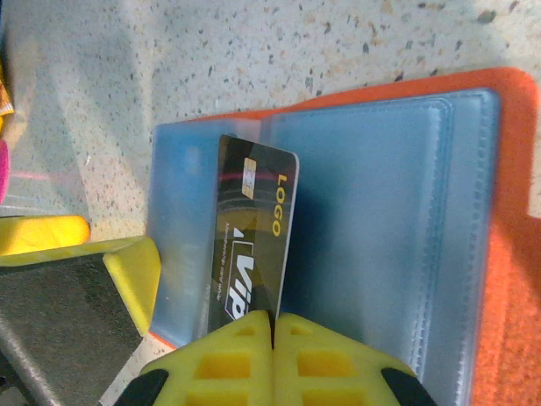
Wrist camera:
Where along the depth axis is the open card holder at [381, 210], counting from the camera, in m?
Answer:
I'd estimate 0.087 metres.
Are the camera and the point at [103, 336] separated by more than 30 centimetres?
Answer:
nope
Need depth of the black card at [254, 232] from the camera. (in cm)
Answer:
I'd say 9.7 centimetres.
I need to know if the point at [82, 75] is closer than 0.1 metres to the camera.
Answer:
nope
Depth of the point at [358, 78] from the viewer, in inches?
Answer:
That's 4.1 inches.
